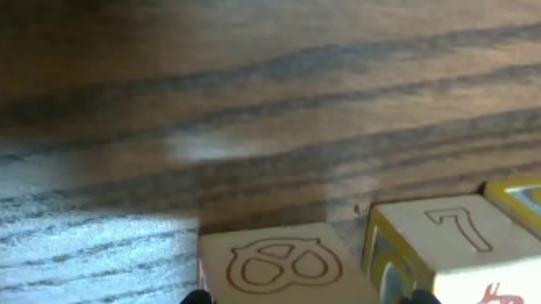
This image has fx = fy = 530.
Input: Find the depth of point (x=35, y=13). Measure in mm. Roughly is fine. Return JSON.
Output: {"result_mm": 91}
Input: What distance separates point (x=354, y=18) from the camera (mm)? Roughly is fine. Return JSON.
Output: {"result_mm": 106}
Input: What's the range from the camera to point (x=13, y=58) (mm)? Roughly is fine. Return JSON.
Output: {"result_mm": 93}
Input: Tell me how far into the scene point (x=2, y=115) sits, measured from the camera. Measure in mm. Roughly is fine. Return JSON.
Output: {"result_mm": 96}
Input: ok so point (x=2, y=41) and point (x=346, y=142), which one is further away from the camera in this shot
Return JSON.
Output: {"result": "point (x=346, y=142)"}
